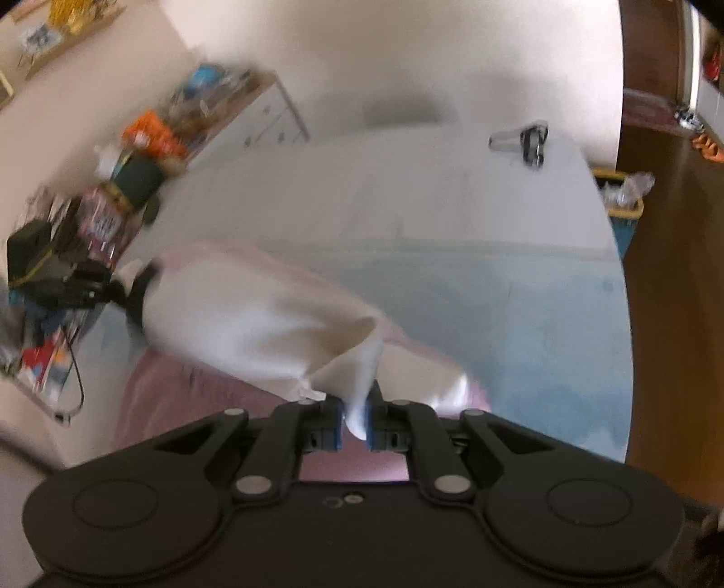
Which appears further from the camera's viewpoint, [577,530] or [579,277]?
[579,277]

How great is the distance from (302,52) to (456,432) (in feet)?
4.414

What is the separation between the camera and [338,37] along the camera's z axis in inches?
33.62

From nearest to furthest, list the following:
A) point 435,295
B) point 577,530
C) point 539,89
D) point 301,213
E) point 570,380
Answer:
point 577,530
point 570,380
point 435,295
point 301,213
point 539,89

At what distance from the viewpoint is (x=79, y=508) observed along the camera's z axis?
0.045 meters

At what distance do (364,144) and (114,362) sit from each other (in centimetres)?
55.9

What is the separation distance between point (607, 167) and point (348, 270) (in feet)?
3.990

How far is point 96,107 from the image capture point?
73.2cm

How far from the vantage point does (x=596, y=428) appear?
20.9 cm

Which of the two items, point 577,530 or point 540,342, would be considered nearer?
point 577,530

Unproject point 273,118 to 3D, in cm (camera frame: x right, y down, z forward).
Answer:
(-26.7, -75.5, 105.1)

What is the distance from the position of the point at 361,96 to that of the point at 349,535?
134.0 centimetres

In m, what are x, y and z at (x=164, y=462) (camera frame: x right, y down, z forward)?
(-0.040, 0.029, 0.063)

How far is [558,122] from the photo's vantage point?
85.2cm

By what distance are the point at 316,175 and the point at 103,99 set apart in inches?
38.09

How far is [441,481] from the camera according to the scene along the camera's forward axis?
0.060 m

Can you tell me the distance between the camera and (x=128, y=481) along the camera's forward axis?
55mm

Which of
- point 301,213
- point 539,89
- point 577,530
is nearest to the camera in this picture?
point 577,530

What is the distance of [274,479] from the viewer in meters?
0.061

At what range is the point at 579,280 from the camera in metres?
0.270

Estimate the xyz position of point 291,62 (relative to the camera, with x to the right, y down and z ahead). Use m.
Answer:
(-0.210, -0.988, 0.983)

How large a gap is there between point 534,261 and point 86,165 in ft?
4.030

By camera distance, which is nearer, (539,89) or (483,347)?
(483,347)
